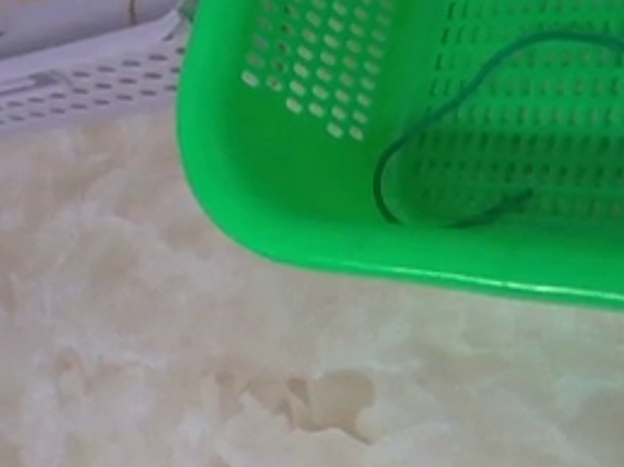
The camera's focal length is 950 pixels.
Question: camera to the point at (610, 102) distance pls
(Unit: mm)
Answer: 354 mm

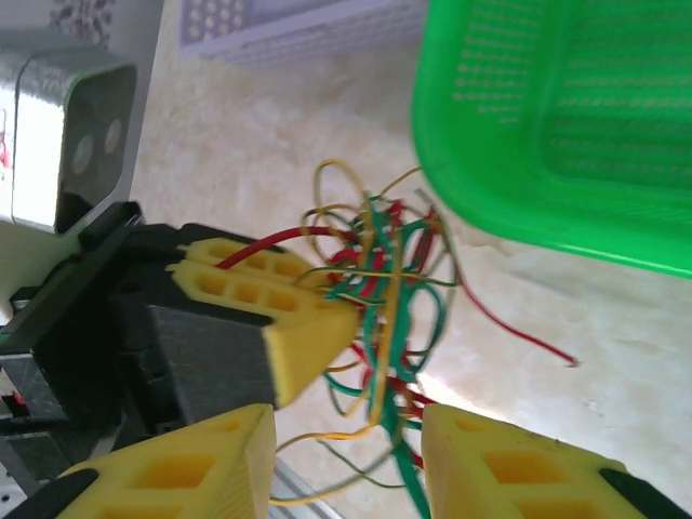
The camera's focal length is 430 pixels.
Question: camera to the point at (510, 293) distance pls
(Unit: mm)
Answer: 288 mm

